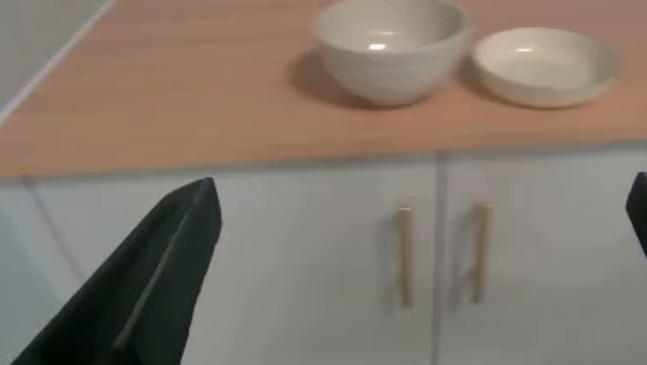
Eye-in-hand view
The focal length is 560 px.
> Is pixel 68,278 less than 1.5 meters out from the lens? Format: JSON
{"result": true}
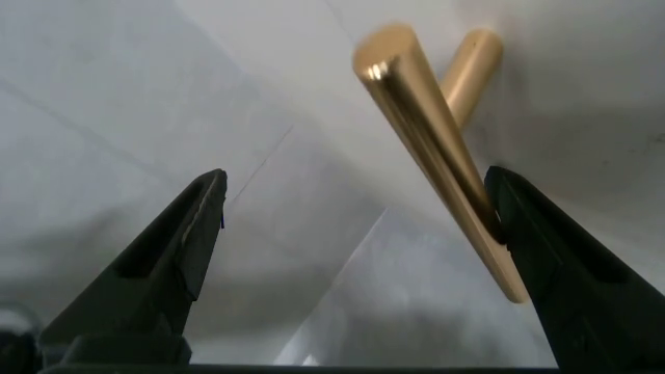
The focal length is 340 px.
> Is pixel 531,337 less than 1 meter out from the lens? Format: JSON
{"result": true}
